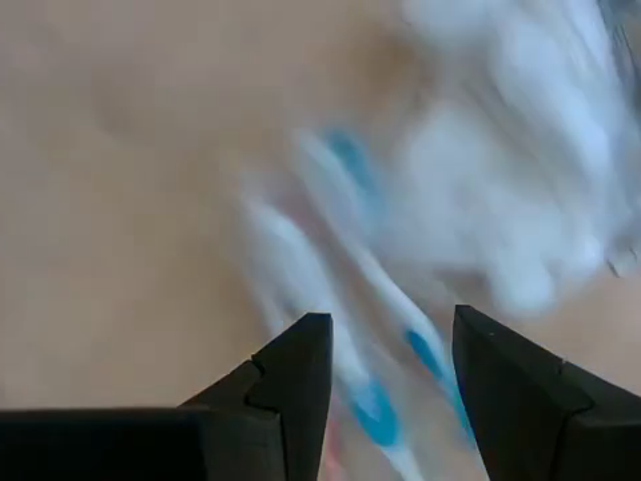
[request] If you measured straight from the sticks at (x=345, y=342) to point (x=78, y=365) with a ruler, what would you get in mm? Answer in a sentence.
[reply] Measured point to point, the sticks at (x=345, y=342) and point (x=78, y=365) are 92 mm apart.
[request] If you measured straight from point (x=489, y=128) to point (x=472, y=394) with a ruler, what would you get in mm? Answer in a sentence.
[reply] Measured point to point, point (x=489, y=128) and point (x=472, y=394) are 111 mm apart.
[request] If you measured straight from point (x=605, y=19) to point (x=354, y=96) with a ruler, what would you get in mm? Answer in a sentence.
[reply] Measured point to point, point (x=605, y=19) and point (x=354, y=96) are 109 mm apart.
